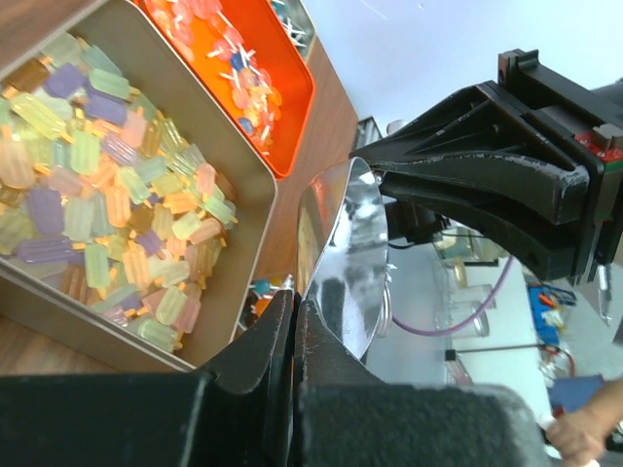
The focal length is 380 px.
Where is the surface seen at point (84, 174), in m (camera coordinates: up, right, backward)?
(0.040, -0.150, -0.242)

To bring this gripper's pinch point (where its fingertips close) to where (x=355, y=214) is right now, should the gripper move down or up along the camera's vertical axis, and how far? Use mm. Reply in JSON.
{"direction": "up", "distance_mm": 34}

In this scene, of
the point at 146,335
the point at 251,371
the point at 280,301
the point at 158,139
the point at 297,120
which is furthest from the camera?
the point at 297,120

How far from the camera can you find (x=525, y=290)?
2.533 metres

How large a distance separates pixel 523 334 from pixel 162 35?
8.659 ft

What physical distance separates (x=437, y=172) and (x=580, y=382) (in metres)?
2.492

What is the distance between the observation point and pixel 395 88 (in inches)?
30.03

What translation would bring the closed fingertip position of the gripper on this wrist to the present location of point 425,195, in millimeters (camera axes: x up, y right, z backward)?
(46, 65, -53)

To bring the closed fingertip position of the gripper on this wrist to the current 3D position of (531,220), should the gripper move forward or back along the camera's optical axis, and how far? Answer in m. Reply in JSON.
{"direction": "forward", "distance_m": 0.019}

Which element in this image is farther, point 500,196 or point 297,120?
point 297,120

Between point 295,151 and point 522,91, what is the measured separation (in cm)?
23.6

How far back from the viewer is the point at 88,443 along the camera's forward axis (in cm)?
2.9

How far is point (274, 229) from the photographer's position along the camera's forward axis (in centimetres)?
42.8

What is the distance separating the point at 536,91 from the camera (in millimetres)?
176

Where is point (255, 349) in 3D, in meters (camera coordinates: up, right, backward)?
(-0.026, -0.014, -0.087)

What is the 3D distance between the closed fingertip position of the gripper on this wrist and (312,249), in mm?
21

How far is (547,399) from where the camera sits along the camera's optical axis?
6.871 ft

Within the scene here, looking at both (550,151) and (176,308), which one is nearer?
(550,151)

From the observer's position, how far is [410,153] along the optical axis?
20.3 centimetres

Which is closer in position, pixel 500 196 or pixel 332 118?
pixel 500 196

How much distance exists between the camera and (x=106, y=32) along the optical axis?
0.843ft

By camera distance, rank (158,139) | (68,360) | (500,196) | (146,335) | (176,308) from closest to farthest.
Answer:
(500,196) < (68,360) < (146,335) < (176,308) < (158,139)

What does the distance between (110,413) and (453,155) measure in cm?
17.6

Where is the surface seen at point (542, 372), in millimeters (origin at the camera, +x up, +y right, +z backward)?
(-796, 1321, -2206)

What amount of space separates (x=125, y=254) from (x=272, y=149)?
0.694 ft

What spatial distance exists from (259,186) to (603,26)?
2.178 ft

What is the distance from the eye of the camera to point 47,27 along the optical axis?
0.816 feet
